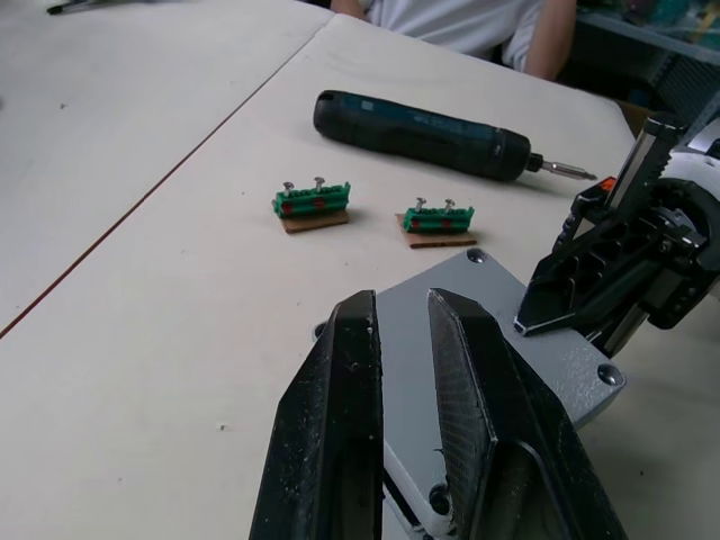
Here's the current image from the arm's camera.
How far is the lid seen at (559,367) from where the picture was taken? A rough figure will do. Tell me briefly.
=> It's about 15 centimetres away.
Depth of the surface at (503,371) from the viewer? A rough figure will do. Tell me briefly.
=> The depth is 7 centimetres.
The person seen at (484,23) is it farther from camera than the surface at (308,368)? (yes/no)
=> Yes.
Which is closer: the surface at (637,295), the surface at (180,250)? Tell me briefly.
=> The surface at (637,295) is nearer the lens.
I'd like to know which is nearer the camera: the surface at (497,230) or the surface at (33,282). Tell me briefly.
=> Closer: the surface at (33,282)
